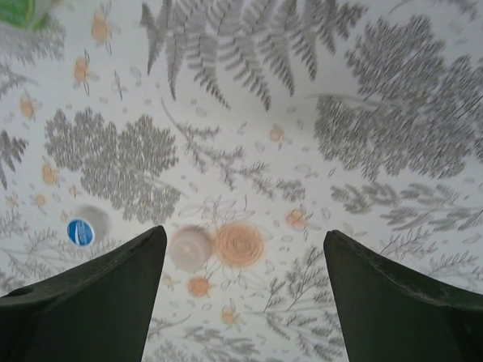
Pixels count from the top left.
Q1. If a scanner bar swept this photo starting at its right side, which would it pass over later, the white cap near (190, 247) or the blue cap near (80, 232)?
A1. the blue cap

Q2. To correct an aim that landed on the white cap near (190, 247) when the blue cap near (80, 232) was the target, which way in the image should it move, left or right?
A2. left

